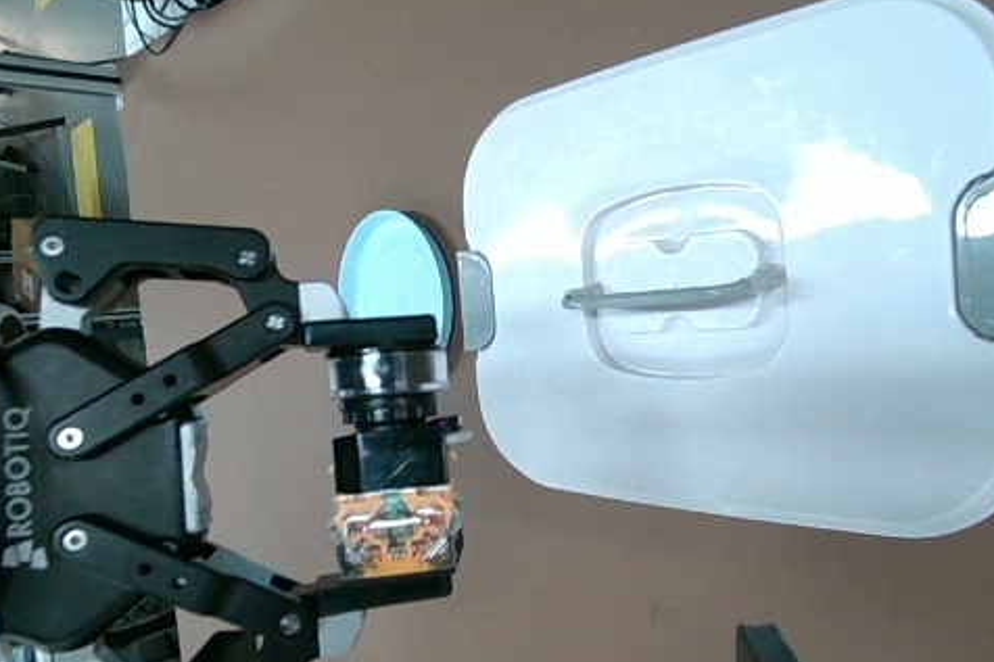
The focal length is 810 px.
**How far is the glossy white lid at (x=800, y=151) in front of your fingers, counting only the gripper's forward direction? No need to be exact.**
about 0.22 m

**image from the wrist: is it up or down to get on the glossy white lid at (x=800, y=151)**
up

**How far do the fingertips need to slide left or right to match up with the glossy white lid at (x=800, y=151)? No need to be exact.**
right by 0.13 m

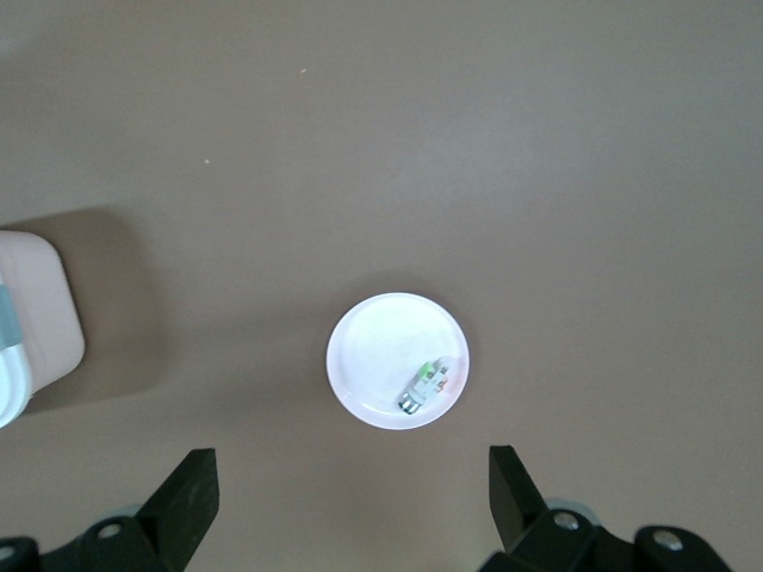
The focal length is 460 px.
**How far is the plate at (x=396, y=333) in front of your fingers, counting only the gripper's forward direction? No need to be exact.**
about 0.44 m

**How far do the fingertips need to slide left or right to match up with the plate at (x=396, y=333)? No need to be exact.**
right by 0.03 m

